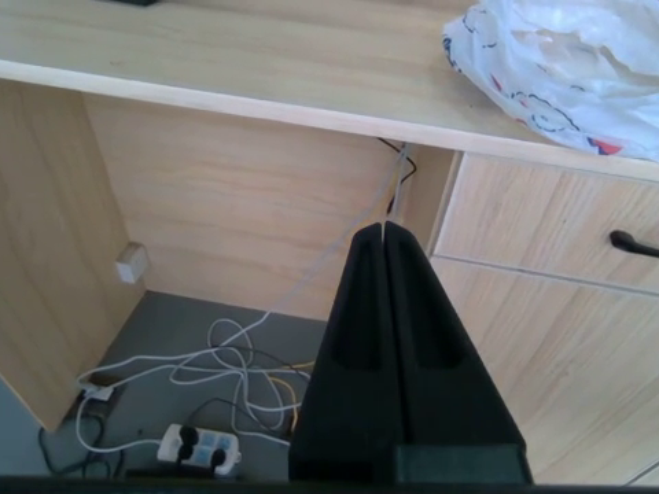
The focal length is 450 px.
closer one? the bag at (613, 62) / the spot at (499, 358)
The bag at (613, 62) is closer to the camera.

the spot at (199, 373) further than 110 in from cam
No.

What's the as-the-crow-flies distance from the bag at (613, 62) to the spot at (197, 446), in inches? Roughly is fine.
That's roughly 42 in.

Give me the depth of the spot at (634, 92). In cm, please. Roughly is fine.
That's 45 cm.

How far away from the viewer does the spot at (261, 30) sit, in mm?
The camera is 514 mm from the spot at (261, 30).

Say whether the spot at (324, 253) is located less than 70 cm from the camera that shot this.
No.

